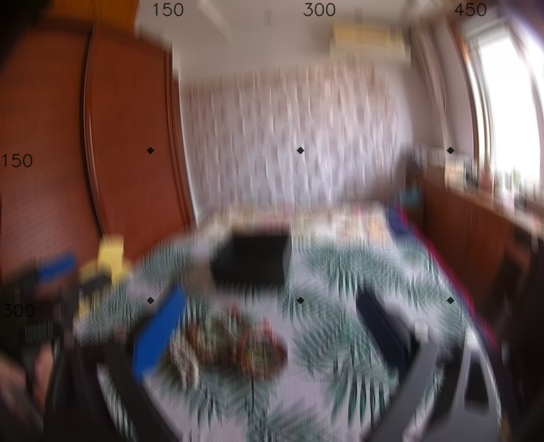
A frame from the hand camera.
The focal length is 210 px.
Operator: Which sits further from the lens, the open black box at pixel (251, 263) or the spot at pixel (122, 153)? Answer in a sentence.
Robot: The spot at pixel (122, 153) is further.
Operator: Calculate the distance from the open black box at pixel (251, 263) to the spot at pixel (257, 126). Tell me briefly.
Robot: Approximately 202 cm.
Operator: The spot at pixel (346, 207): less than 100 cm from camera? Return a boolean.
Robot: False
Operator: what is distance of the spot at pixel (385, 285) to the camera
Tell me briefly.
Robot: Around 30 cm.
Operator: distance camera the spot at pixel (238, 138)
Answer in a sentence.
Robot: It's 207 cm away.
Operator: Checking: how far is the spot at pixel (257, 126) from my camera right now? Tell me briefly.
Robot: Roughly 199 cm from the viewpoint.
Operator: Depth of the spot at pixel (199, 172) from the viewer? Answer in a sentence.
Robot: The depth is 228 cm.
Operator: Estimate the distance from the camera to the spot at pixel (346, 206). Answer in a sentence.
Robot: It's 214 cm away.
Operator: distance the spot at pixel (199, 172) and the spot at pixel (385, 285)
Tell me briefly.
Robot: Around 236 cm, point to point.
